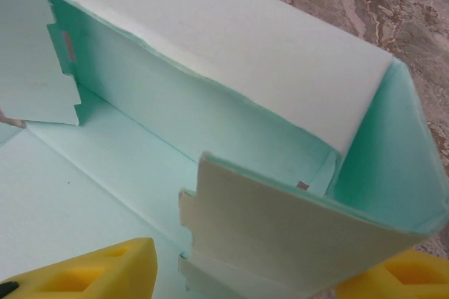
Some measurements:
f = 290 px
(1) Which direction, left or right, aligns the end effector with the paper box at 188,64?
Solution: Left
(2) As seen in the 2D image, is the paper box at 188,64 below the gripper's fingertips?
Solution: No
